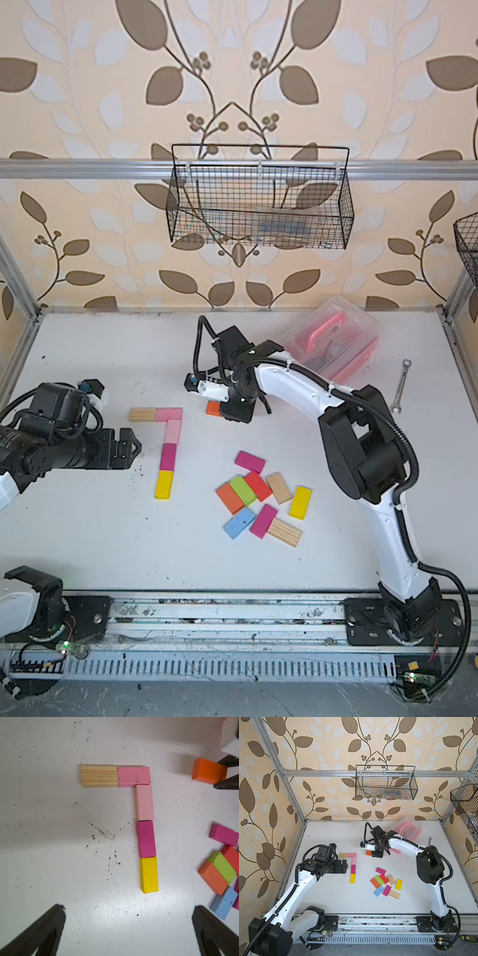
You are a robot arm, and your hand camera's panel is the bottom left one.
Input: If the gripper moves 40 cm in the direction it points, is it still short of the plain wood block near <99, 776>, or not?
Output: No.
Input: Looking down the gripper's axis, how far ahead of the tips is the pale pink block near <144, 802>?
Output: 17.7 cm in the pointing direction.
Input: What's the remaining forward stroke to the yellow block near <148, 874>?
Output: Still 11.9 cm.
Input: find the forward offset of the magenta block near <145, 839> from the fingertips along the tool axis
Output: The magenta block near <145, 839>: 14.8 cm.
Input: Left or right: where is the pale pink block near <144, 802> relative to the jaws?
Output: Looks like right.
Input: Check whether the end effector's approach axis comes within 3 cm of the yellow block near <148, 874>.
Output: No.
